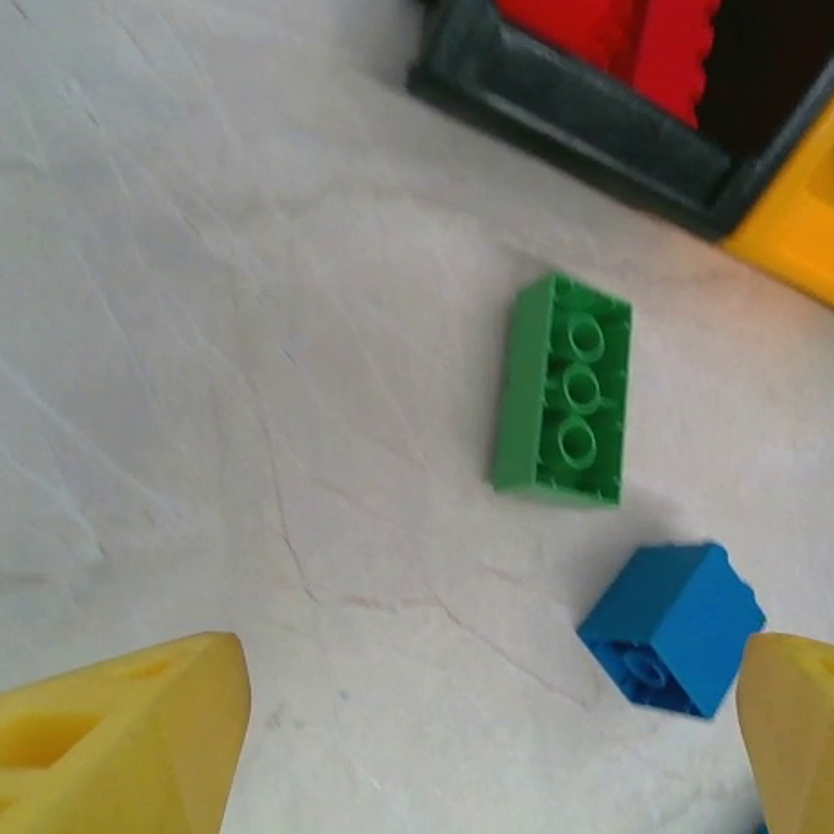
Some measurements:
Where, right or left, would the blue brick @ (671, 626) be in a top-bottom flipped copy of the picture?
[A] right
[B] left
Answer: [A] right
Treated as a south-up map, would the blue brick @ (671, 626) lie to the south of the small green studded plastic brick @ (567, 354)?
[A] no
[B] yes
Answer: [A] no
Suppose a camera move to centre the small green studded plastic brick @ (567, 354) is too small. Which side of centre will the small green studded plastic brick @ (567, 354) still be on, left or right?
[A] right
[B] left
Answer: [A] right
Suppose the small green studded plastic brick @ (567, 354) gets bumped leftward in the photo. Does that move it toward the centre?
[A] no
[B] yes
Answer: [B] yes
If pixel rows were numbered from the bottom of the photo upward, which of the blue brick @ (671, 626) or the small green studded plastic brick @ (567, 354) would sit on a lower-numbered row?
[A] the blue brick
[B] the small green studded plastic brick
Answer: [A] the blue brick
